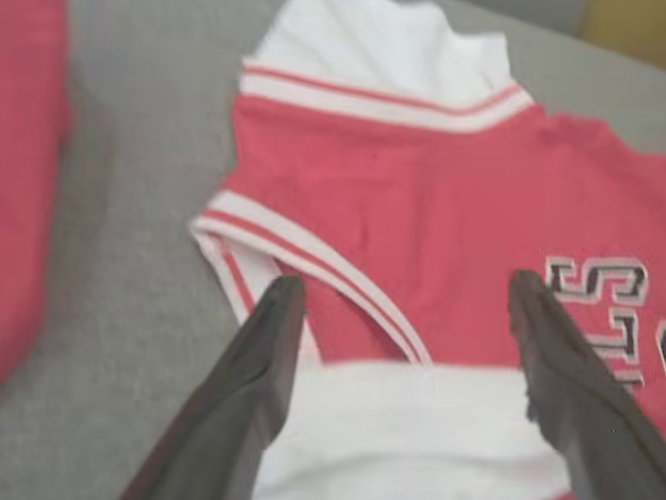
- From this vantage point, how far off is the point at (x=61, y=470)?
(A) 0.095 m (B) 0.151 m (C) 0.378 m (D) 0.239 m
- (B) 0.151 m
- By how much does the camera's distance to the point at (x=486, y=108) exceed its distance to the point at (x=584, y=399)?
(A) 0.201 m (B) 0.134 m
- (A) 0.201 m
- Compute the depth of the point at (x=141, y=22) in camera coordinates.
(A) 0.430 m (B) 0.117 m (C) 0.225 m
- (C) 0.225 m
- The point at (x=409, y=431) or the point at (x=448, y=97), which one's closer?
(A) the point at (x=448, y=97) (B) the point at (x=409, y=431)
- (B) the point at (x=409, y=431)
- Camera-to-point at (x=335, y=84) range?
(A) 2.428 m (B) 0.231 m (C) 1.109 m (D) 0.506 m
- (B) 0.231 m
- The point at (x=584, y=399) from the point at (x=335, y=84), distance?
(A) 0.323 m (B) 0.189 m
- (B) 0.189 m
